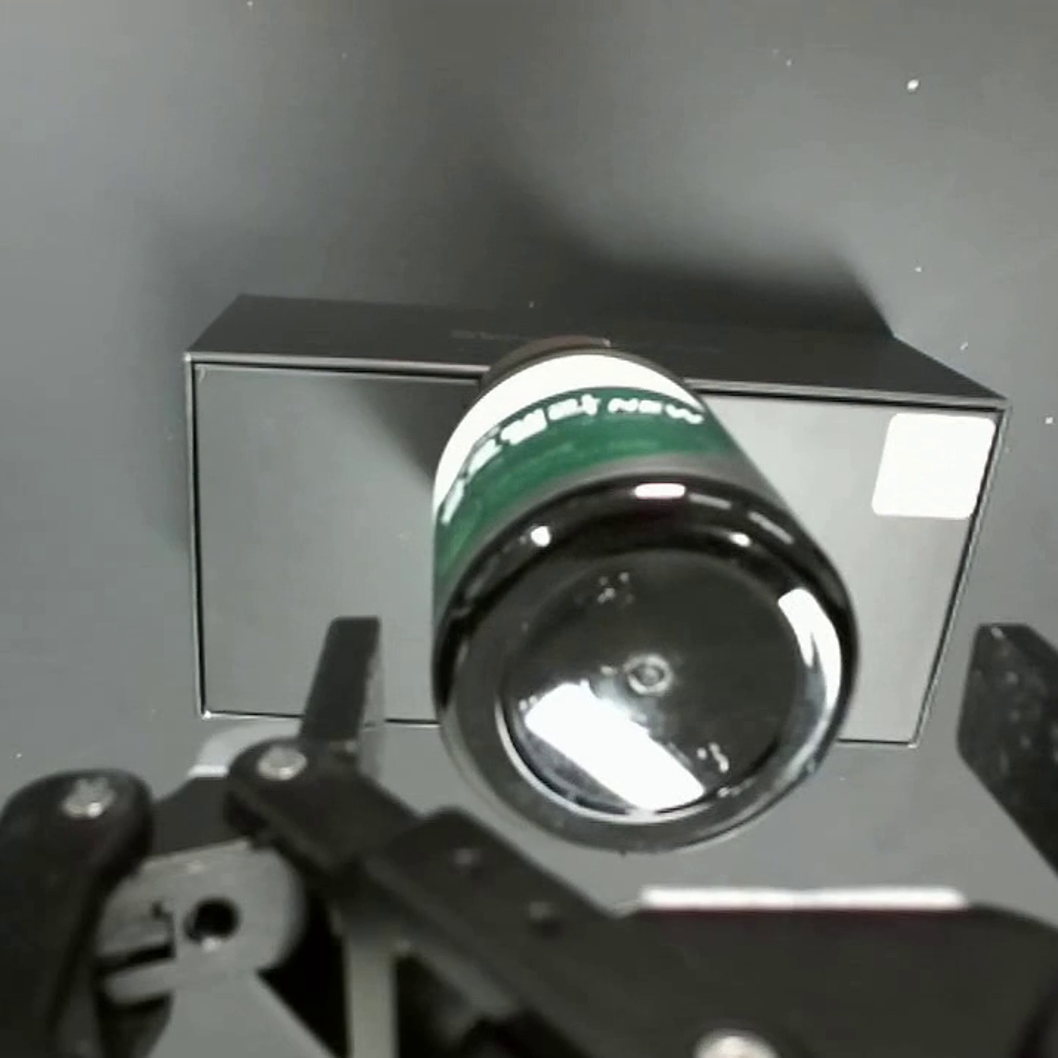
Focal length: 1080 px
1. A curtain drawn sideways across the camera's view hides the bottle at (644, 655) sooner than the white sticker at (934, 460). Was it drawn from the left or right?
left
2. In the picture, if the bottle at (644, 655) slid a little to the right, would the sideways gap between the bottle at (644, 655) and the white sticker at (934, 460) widen?
no
3. If the bottle at (644, 655) and the white sticker at (934, 460) were towed in a line straight toward the camera, would the white sticker at (934, 460) be in front?
no
